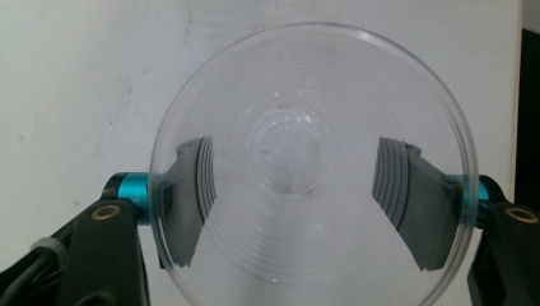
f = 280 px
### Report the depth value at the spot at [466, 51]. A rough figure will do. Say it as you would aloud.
twenty-two centimetres

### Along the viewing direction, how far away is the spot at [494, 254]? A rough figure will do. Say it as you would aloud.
six centimetres

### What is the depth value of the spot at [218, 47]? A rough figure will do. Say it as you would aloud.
twenty-two centimetres

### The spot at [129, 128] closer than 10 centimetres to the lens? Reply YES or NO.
NO

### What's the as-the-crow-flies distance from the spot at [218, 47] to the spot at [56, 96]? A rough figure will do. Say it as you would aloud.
fourteen centimetres

